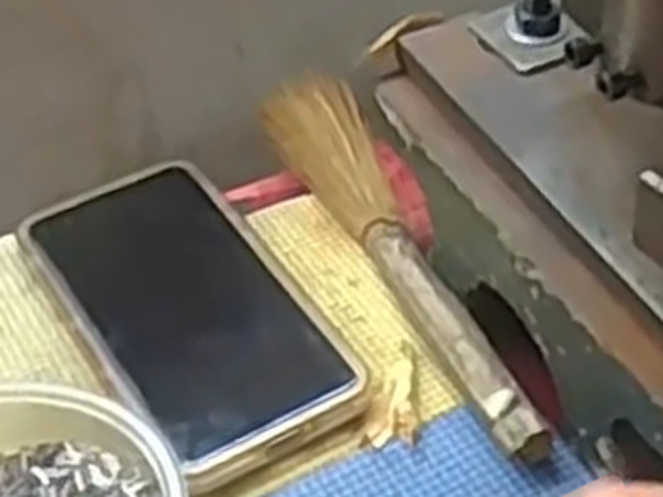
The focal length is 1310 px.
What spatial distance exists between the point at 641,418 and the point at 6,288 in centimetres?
25.8

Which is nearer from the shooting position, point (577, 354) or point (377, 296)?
point (577, 354)

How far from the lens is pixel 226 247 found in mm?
513

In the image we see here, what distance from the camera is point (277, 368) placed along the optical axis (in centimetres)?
46.7

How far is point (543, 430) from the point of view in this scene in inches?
16.91

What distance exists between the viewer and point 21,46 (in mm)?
666

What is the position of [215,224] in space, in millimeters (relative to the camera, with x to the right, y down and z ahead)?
(-45, -9, 525)

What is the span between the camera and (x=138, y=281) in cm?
50.0

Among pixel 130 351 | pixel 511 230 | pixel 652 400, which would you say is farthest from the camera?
pixel 130 351

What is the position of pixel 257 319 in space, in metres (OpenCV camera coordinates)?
(-0.027, 0.026, 0.485)

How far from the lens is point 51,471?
0.42 metres

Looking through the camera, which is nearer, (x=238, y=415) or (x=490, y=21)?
(x=238, y=415)

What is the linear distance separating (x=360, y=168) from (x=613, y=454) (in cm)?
18.2

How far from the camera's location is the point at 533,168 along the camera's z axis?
437 mm

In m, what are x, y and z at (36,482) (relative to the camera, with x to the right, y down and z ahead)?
(-0.090, 0.072, 0.419)

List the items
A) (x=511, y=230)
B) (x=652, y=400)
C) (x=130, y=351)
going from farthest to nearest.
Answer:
(x=130, y=351) > (x=511, y=230) > (x=652, y=400)

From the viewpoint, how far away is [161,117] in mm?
713

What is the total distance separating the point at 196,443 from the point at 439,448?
0.267 feet

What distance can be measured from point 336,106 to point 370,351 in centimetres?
13.8

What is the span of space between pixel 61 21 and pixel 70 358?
230 millimetres

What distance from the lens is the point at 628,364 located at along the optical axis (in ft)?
1.27

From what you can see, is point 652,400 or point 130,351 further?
point 130,351

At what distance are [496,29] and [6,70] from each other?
28.8 centimetres
